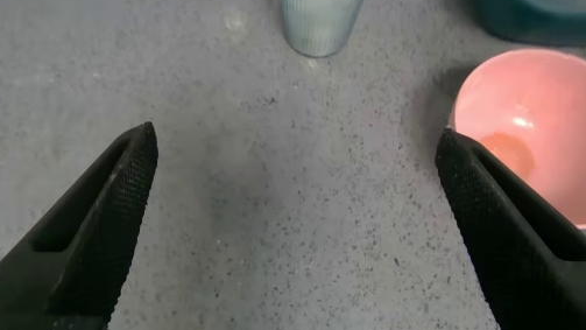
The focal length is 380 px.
(1) Tell me how far into the scene the spot at (x=237, y=329) sits, measured from the camera. Use centimeters. Just the number.
Solution: 31.0
(2) how far is the dish located at (x=527, y=25) from the spot at (x=317, y=251) in real life
Use centimeters. Just the number.
Solution: 28.4
(3) From this vantage point, how far off is the dish located at (x=527, y=25)? Use centimeters. Just the number.
Solution: 35.9
(4) Tell me how far into the scene the spot at (x=267, y=272) sits, measured from the camera. Use centimeters. Just the number.
Solution: 32.6
(5) how far away is the spot at (x=302, y=232) from the camera in this shot
Use centimeters. Just the number.
Solution: 33.8
(6) What's the z-distance of the spot at (x=160, y=240) from the camera? Use centimeters. Just the number.
Solution: 33.0
